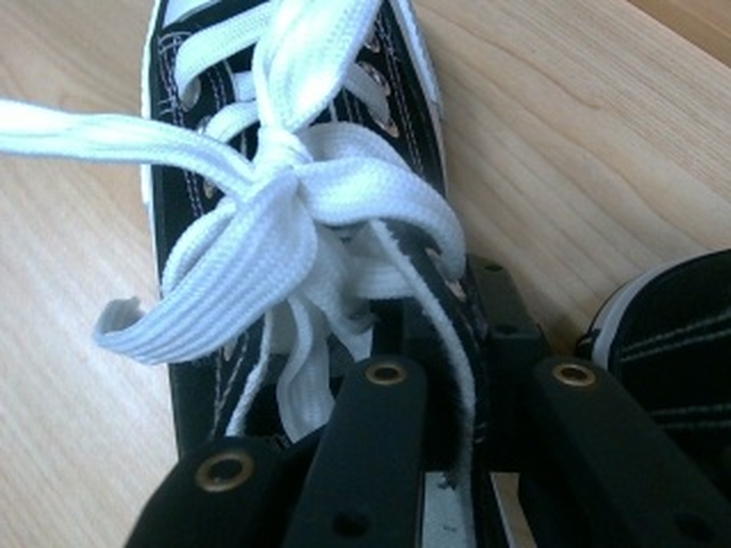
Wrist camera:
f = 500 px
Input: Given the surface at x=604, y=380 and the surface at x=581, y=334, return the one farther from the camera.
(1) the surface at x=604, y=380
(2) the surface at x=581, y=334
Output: 2
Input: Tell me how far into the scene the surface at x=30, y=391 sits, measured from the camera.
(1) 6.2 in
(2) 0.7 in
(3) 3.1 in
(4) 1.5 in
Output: 1
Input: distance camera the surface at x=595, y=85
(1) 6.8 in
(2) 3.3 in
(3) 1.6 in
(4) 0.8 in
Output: 1
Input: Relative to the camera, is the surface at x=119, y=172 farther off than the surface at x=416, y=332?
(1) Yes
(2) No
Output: 1
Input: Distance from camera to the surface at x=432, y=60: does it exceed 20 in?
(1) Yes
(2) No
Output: 2
